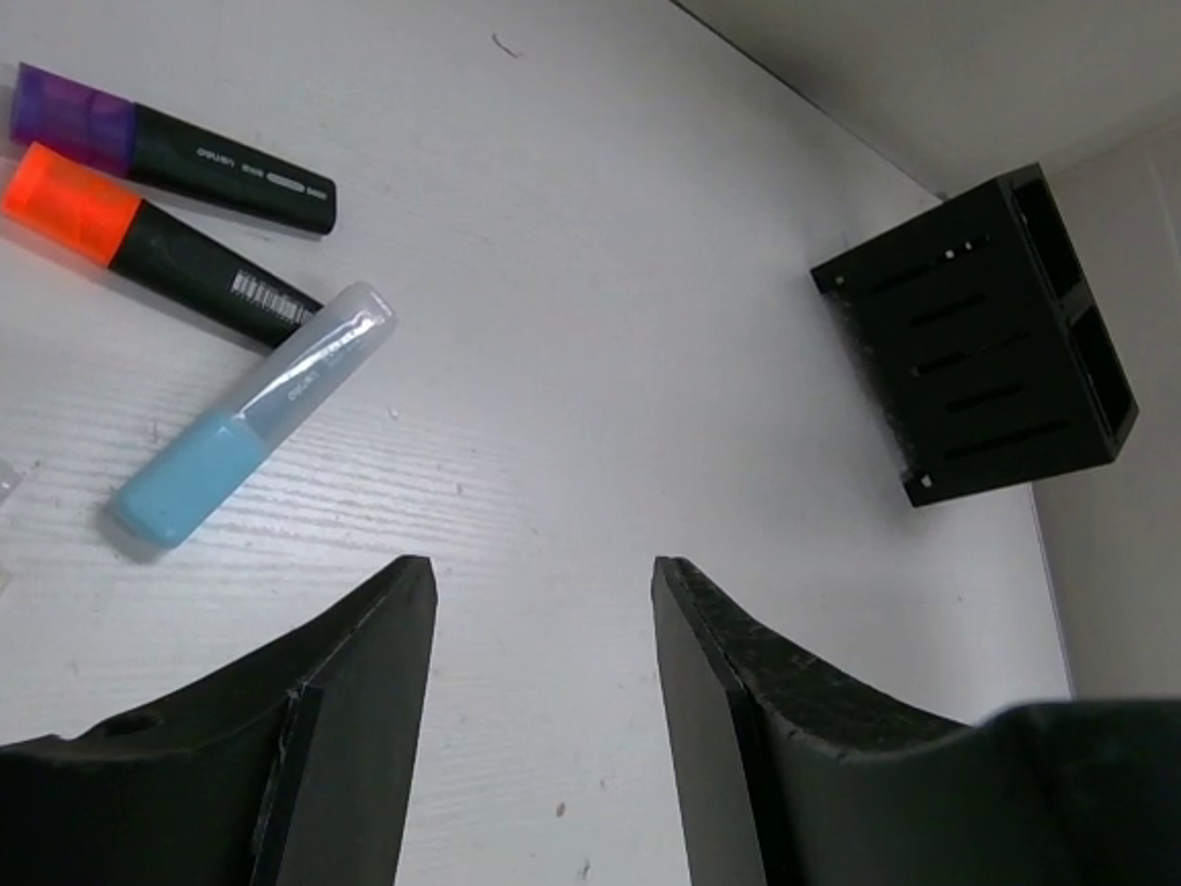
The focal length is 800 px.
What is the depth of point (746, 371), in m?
0.481
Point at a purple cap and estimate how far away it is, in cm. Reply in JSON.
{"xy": [82, 123], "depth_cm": 25.0}
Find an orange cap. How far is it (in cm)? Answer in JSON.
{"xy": [60, 197], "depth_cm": 24.1}
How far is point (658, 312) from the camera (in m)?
0.440
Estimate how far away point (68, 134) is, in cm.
24.8
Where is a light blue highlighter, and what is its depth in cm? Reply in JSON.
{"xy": [172, 494], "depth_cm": 24.0}
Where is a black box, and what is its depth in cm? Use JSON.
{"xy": [969, 309], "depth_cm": 50.3}
